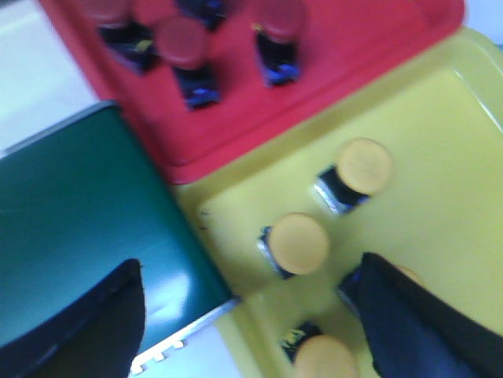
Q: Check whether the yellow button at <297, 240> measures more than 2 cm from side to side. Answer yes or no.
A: Yes
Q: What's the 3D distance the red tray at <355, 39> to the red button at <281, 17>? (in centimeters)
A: 11.8 cm
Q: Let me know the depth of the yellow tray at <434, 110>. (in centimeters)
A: 35.2 cm
